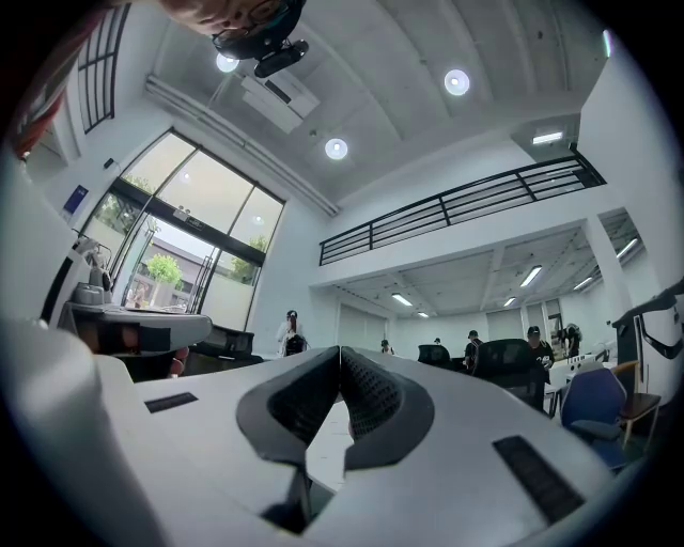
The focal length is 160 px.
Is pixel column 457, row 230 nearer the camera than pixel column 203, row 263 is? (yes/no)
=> Yes
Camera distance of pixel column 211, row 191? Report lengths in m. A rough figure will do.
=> 2.5 m
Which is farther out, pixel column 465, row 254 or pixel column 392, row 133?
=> Pixel column 392, row 133
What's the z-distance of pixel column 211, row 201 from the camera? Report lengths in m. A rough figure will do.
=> 2.5 m
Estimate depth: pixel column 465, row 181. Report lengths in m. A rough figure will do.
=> 2.3 m
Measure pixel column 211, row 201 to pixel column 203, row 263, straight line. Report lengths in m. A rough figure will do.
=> 1.3 m
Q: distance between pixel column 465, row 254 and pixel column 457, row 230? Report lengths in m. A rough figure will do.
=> 0.4 m
